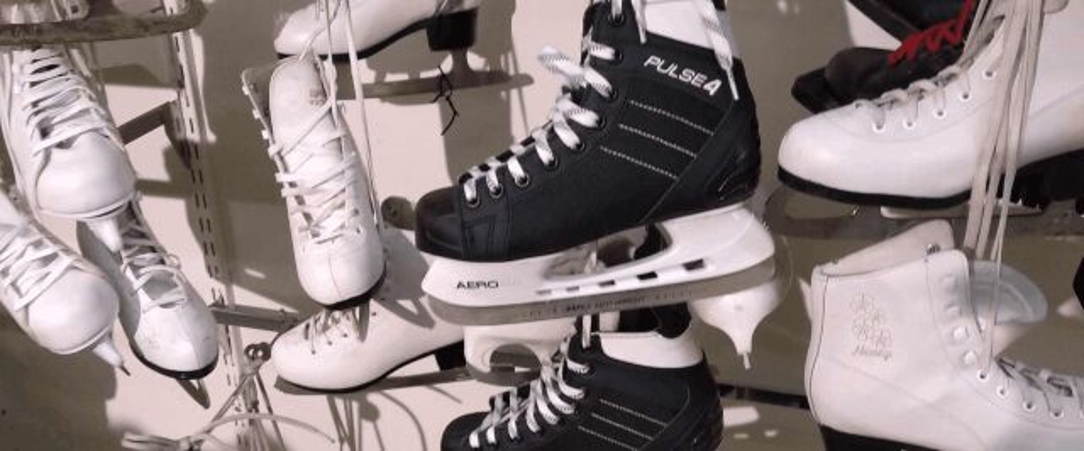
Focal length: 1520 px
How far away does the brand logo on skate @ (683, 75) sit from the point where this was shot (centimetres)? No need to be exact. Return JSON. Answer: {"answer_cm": 128}
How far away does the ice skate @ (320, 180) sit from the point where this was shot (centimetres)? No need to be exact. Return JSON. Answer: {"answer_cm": 141}
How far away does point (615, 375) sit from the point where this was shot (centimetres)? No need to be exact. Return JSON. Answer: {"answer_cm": 142}
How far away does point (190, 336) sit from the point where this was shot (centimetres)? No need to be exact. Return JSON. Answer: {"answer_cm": 147}
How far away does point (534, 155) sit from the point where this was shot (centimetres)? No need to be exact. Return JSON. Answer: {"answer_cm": 132}
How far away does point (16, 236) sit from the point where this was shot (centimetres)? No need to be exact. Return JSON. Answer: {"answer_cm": 147}
